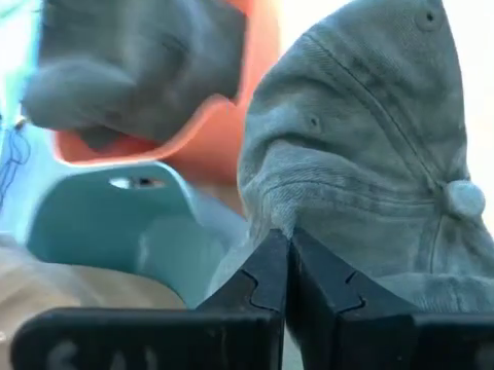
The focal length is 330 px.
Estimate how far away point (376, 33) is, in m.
0.121
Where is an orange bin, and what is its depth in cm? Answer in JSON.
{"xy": [202, 150], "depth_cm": 26.0}
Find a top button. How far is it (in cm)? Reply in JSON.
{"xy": [464, 195], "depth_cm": 13.1}
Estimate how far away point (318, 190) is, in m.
0.119
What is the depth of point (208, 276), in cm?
32.8
